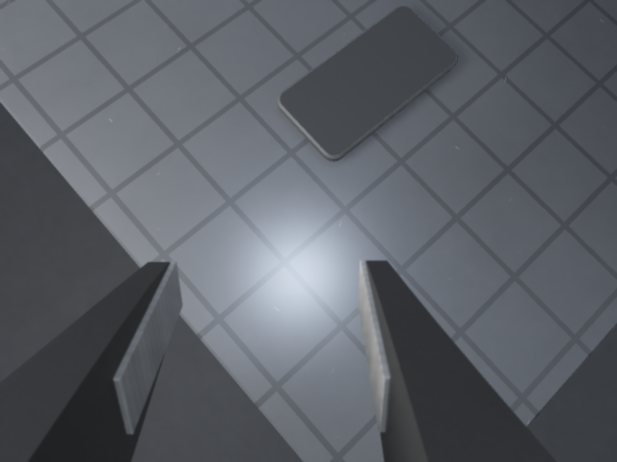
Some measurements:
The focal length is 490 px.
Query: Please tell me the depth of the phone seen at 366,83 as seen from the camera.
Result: about 37.7 centimetres
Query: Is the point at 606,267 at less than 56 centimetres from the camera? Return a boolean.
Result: true
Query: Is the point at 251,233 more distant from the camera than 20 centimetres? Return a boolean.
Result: true
